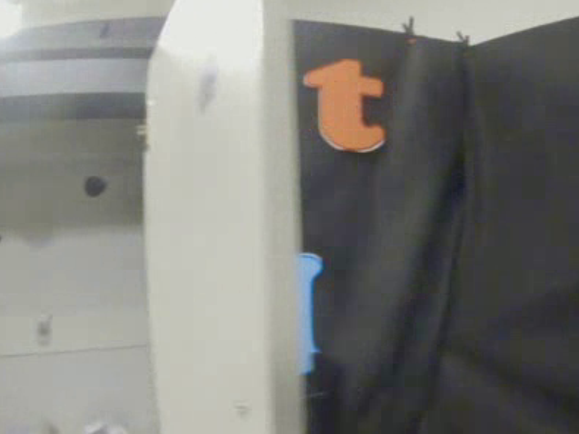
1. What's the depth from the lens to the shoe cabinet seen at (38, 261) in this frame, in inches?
28.3 in
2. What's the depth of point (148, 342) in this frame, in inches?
29.6 in
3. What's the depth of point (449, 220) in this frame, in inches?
43.9 in
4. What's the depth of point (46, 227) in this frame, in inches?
28.9 in
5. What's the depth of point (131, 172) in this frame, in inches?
31.4 in
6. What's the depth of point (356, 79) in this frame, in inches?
43.2 in
